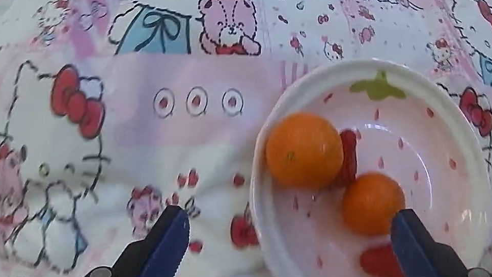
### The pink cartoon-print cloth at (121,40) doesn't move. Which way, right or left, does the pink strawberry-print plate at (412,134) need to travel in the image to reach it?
Left.

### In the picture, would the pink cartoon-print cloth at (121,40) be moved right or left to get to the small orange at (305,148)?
Right.

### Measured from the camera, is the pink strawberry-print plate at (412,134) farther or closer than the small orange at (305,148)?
Farther.

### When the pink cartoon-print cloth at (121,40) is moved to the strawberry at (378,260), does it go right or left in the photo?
Right.

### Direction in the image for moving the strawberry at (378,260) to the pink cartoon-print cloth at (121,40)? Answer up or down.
Up.

